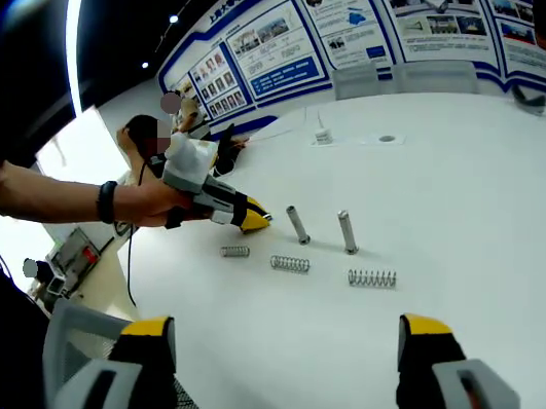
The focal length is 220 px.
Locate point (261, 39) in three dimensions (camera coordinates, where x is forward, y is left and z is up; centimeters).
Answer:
(205.2, 17.5, 199.6)

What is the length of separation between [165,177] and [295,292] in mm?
231

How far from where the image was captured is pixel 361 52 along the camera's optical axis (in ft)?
5.176

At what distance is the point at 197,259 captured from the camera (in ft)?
1.204

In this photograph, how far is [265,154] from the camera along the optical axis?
2.247 feet

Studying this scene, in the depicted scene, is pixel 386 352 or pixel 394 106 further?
pixel 394 106

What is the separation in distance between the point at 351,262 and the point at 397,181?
174mm

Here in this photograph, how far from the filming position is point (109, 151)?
3312mm

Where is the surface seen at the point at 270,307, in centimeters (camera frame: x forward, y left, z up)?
(22.7, 0.4, -11.7)

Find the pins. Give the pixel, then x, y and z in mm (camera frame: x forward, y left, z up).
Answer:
(296, 225), at (275, -30, -27)

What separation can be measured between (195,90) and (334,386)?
13.645ft

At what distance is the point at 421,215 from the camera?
0.235 meters

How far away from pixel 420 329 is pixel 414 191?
265mm

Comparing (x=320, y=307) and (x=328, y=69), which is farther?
(x=328, y=69)

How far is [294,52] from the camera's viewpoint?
198.1 centimetres

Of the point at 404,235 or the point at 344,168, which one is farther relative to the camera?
the point at 344,168

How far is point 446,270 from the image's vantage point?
0.161 m

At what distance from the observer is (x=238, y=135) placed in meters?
3.487
